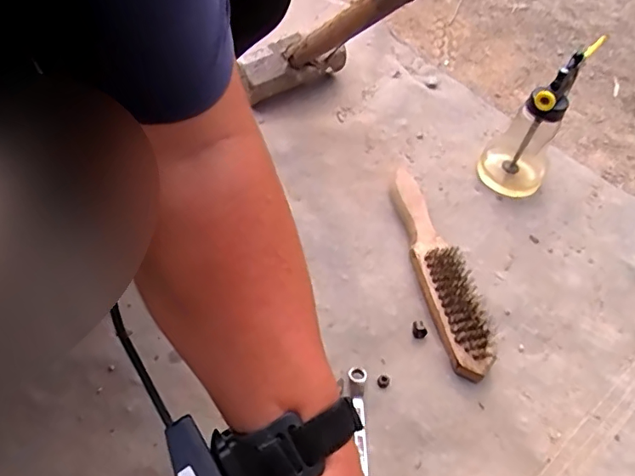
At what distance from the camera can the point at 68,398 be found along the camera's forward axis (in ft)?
1.535

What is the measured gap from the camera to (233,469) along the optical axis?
28.5 cm

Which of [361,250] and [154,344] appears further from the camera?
[361,250]

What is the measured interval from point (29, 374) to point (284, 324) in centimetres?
32.0

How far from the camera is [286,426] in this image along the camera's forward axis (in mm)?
273

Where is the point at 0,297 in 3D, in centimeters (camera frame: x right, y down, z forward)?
(-30.0, 5.6, 50.0)

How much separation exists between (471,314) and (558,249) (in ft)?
0.523

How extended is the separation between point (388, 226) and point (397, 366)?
170 millimetres

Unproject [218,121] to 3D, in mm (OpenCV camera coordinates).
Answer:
(-51, -60, 272)

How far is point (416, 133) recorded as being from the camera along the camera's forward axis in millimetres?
706

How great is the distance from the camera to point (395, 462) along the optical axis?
0.446 m

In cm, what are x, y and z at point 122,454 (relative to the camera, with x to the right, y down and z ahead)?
(-16.4, 18.3, 44.6)

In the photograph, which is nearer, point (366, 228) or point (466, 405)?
point (466, 405)

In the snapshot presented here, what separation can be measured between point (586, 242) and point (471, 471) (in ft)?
0.974

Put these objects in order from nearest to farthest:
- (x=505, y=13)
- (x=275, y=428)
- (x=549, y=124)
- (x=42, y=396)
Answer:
(x=275, y=428)
(x=42, y=396)
(x=549, y=124)
(x=505, y=13)

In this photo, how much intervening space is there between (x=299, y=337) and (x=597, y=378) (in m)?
0.361

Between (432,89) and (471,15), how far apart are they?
226 millimetres

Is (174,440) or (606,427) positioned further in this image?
(606,427)

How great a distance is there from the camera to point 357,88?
748 mm

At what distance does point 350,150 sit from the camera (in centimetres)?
67.0

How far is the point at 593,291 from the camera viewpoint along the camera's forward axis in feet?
1.842

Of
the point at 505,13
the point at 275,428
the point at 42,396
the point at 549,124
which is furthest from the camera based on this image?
the point at 505,13

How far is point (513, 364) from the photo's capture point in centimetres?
50.9
